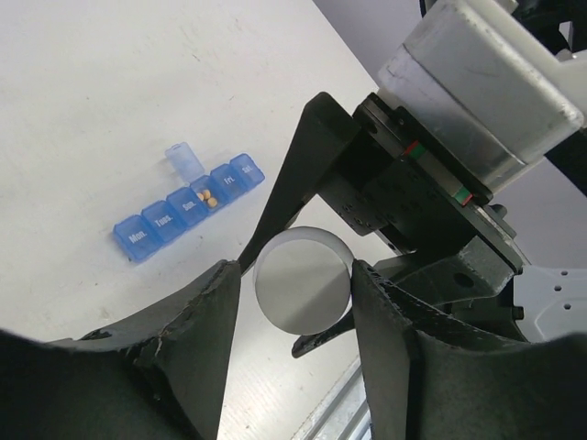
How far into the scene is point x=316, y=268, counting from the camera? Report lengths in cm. Seen from the camera, point x=316, y=268 lies at a depth of 14.6cm.
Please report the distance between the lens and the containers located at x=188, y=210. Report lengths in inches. The distance between the lens and the containers located at x=188, y=210 is 14.0in.
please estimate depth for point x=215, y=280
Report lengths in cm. In this image, the depth of point x=215, y=280 is roughly 11.3cm.
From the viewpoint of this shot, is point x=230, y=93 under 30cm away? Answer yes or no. no
